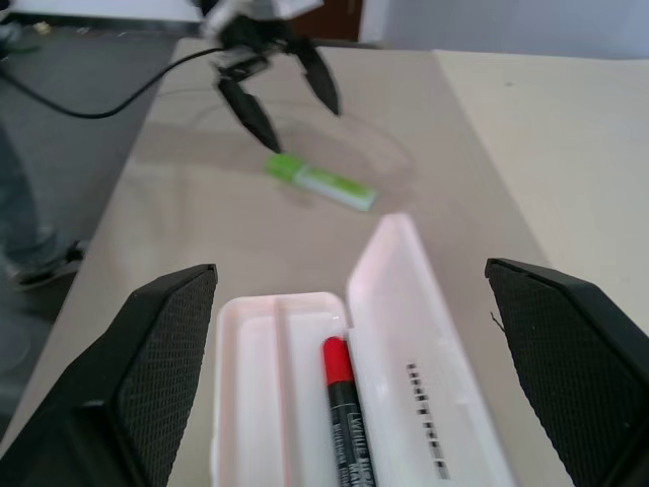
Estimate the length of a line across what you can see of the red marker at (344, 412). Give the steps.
True size ≈ 1.7 cm
Endpoints: (330, 415), (360, 410)
Size in the image = sqrt((360 - 330)^2 + (415 - 410)^2) = 30 px
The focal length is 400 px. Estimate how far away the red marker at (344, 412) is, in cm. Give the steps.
Distance from the camera = focal length * true size / size in the image = 400 * 1.7 / 30 = 22.7 cm
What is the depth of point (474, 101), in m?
0.483
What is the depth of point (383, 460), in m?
0.203
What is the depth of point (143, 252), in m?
0.304
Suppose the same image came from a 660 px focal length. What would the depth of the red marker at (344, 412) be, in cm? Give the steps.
Distance from the camera = focal length * true size / size in the image = 660 * 1.7 / 30 = 37.4 cm
